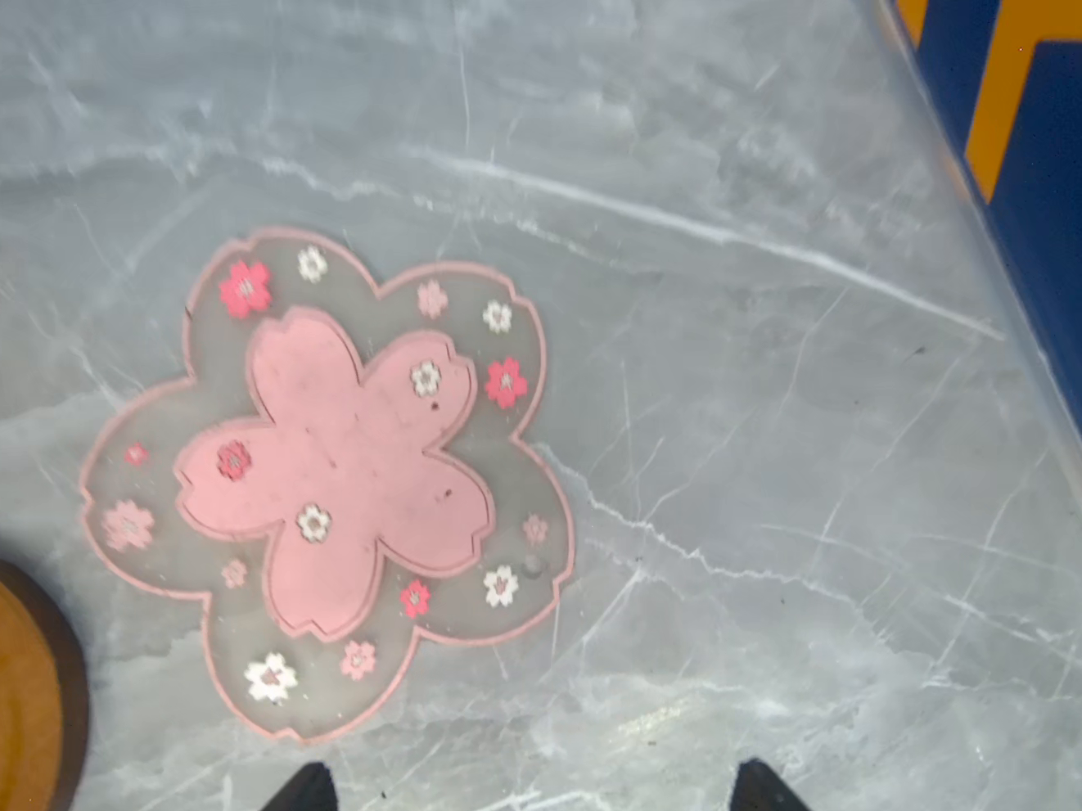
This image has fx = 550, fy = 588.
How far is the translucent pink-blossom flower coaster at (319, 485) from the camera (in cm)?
17.6
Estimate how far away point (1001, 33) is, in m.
0.240
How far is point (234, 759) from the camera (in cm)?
16.7
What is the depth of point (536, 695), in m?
0.176
